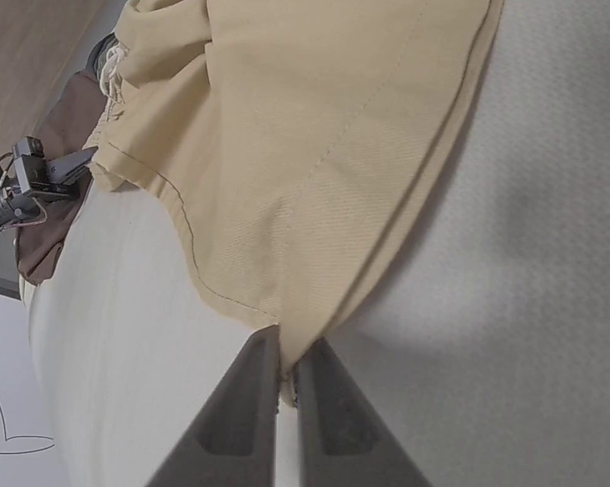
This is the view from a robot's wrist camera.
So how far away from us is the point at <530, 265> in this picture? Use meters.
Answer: 0.063 meters or so.
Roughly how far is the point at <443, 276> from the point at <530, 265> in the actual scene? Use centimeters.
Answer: About 2.2 centimeters.
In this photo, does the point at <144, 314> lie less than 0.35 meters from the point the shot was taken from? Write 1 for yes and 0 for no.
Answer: 1
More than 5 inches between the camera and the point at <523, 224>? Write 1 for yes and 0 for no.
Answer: 0
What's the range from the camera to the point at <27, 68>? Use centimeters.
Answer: I'd estimate 65.0 centimeters.
